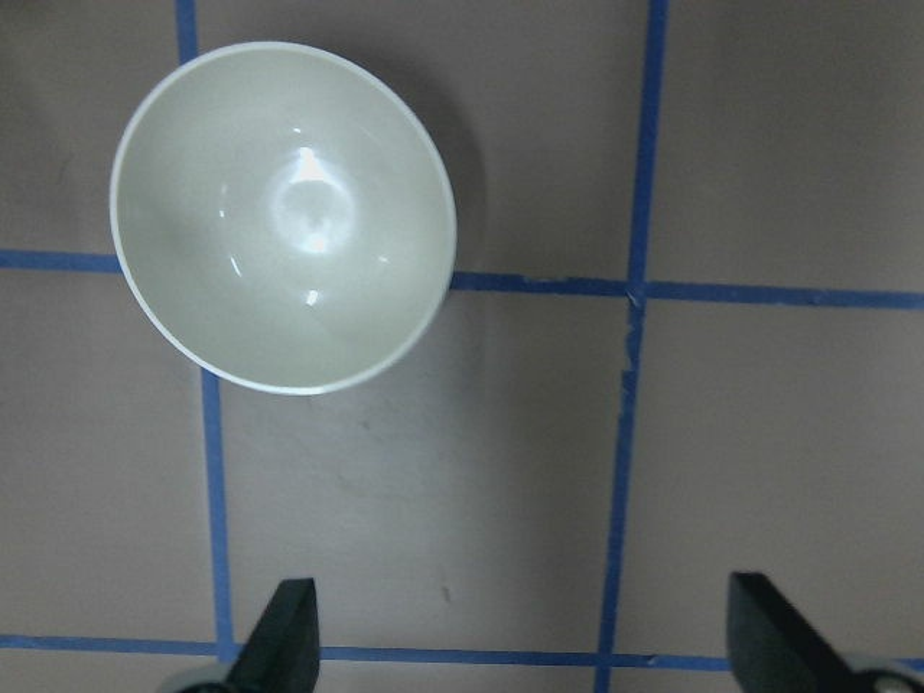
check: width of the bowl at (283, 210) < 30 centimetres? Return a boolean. True
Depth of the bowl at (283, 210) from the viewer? 36.2 centimetres.
